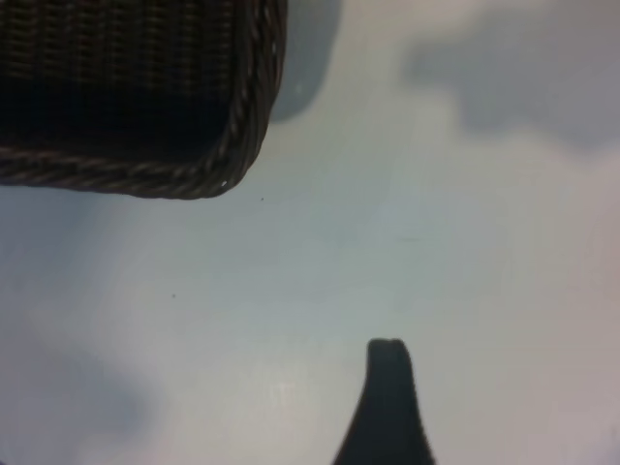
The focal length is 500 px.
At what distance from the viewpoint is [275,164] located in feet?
1.026

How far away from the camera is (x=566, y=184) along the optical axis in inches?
10.90

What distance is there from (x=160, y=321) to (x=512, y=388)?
0.226 m

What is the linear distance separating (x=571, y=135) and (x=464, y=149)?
56 mm

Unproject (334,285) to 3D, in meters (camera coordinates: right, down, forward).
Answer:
(0.014, 0.040, 0.311)

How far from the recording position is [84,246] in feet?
1.101

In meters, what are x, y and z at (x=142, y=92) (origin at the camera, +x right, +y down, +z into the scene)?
(-0.102, -0.078, 0.301)

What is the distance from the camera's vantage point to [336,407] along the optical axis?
0.318 meters

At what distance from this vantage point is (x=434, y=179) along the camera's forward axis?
0.296 m

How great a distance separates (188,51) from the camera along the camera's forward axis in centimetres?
29.6

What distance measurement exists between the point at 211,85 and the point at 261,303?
138 millimetres

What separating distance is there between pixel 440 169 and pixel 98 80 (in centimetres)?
21.2

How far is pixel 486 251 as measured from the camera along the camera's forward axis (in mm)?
289

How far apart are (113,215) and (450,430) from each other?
255 millimetres

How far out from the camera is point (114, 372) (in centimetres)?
33.5

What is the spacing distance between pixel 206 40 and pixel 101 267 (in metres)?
0.164

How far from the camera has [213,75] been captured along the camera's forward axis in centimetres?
29.6

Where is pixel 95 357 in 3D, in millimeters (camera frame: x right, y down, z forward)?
(-146, 91, 336)
